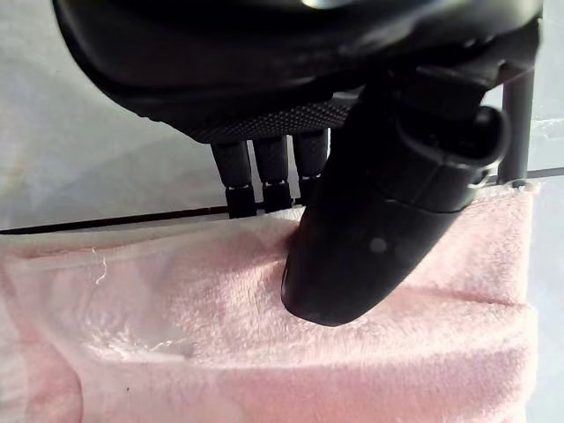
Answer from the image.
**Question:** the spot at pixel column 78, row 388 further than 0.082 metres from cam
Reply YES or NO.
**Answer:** YES

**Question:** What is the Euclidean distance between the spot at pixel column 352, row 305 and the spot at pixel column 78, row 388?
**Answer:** around 0.175 metres

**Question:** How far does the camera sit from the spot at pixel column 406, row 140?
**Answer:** around 0.044 metres

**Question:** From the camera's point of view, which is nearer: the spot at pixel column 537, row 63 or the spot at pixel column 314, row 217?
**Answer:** the spot at pixel column 314, row 217

